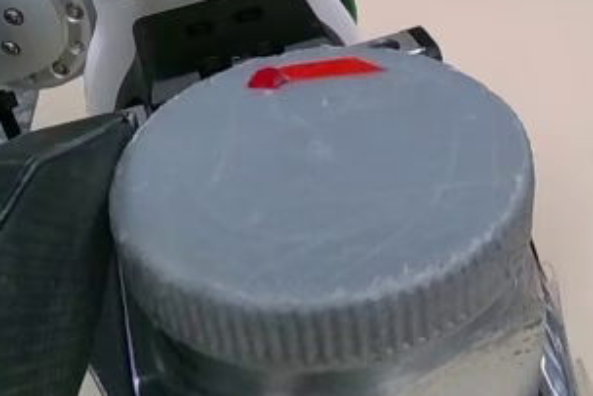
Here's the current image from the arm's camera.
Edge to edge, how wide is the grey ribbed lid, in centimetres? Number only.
4.1
